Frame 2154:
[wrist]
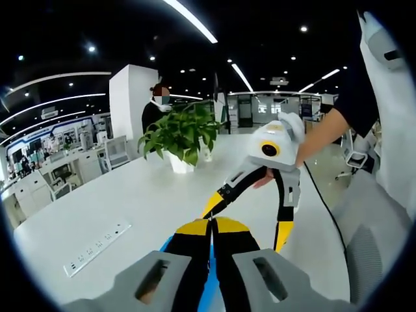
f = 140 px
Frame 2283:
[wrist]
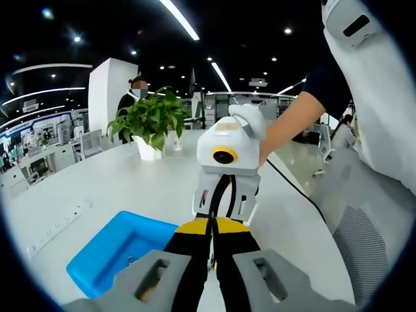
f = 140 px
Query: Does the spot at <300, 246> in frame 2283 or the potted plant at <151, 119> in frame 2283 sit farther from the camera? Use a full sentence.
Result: Out of the spot at <300, 246> in frame 2283 and the potted plant at <151, 119> in frame 2283, the one further from the camera is the potted plant at <151, 119> in frame 2283.
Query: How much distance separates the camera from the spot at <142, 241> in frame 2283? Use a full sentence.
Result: The spot at <142, 241> in frame 2283 appears at a camera distance of 187 millimetres.
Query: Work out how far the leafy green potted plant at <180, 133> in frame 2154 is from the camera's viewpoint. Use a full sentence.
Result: Looking through the camera, the leafy green potted plant at <180, 133> in frame 2154 is about 547 millimetres away.
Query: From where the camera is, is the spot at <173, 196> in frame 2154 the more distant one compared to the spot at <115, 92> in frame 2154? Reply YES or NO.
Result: NO.
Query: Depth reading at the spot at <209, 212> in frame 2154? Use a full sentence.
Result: Relative to the camera, the spot at <209, 212> in frame 2154 sits at a depth of 199 millimetres.
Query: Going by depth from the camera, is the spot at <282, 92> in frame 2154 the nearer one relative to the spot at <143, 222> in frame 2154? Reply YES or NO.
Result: NO.
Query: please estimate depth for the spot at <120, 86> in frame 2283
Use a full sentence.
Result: The depth of the spot at <120, 86> in frame 2283 is 2392 millimetres.
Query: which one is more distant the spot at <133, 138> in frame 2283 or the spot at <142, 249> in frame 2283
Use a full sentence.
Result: Checking the spot at <133, 138> in frame 2283 against the spot at <142, 249> in frame 2283, the farther from the camera turns out to be the spot at <133, 138> in frame 2283.
